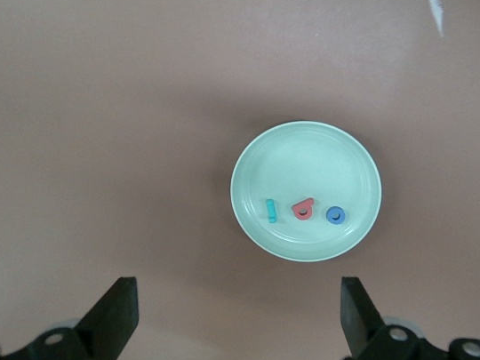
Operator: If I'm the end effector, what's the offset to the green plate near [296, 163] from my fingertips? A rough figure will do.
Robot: 6 cm right / 2 cm up / 31 cm forward
